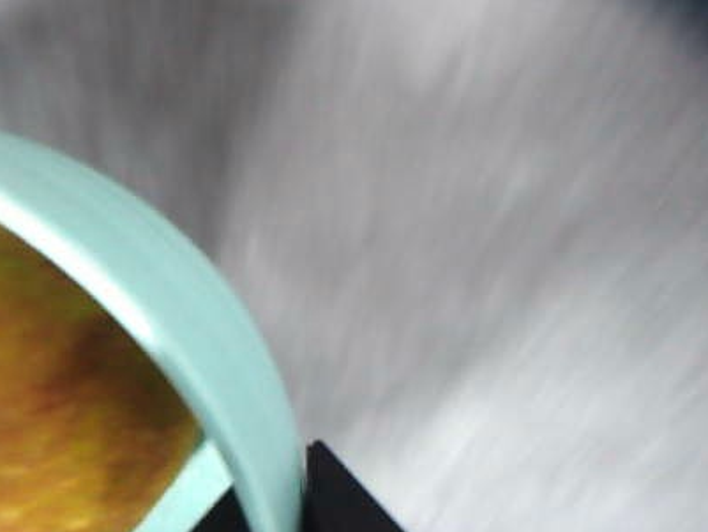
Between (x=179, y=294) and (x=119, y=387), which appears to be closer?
(x=179, y=294)

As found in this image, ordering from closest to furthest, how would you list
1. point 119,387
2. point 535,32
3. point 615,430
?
point 119,387
point 535,32
point 615,430

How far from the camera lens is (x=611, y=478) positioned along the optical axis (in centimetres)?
17.5

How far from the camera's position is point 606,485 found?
17.5 cm

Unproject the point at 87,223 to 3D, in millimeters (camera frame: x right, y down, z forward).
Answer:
(-28, -4, 81)

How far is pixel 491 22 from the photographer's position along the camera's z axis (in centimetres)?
14.4

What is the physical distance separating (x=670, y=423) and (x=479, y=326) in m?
0.045

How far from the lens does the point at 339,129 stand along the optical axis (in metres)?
0.152

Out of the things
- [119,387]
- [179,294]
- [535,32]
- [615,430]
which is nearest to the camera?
[179,294]

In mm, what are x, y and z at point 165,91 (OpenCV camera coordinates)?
(-36, -33, 150)

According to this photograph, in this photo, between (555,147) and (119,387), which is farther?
(555,147)

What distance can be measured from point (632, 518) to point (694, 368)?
0.037 metres

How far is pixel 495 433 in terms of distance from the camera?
0.566 ft

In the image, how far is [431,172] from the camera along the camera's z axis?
0.506 ft

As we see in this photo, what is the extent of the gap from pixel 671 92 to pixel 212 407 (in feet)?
0.354

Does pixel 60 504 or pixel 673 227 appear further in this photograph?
pixel 673 227

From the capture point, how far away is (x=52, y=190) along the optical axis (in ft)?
0.274

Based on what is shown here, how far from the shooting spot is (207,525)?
0.306 ft

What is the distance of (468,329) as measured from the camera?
0.165 metres

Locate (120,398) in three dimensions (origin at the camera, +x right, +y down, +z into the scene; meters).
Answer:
(-0.033, 0.019, 0.111)

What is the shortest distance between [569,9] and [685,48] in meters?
0.021

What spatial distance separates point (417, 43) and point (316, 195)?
3.4 centimetres

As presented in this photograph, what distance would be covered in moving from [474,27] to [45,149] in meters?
0.081
